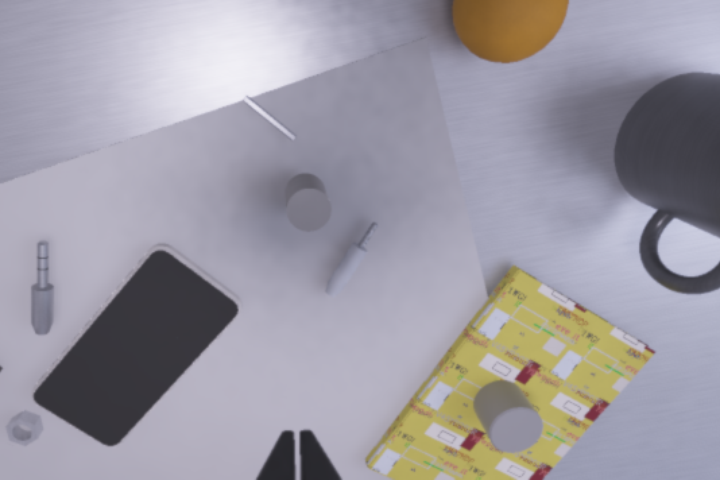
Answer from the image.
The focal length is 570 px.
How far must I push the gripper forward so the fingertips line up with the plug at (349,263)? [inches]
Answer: Estimated 8.4 inches.
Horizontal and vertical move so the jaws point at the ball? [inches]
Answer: The move is 4.1 inches to the right and 4.3 inches up.
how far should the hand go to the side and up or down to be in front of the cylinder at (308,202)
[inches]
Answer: About 0.4 inches to the right and 0.7 inches up.
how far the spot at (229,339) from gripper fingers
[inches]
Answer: 9.6 inches.
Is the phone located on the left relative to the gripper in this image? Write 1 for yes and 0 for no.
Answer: 1
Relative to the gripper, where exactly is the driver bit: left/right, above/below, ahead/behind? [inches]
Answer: Estimate: 0.5 inches to the left, 2.4 inches up and 8.5 inches forward.
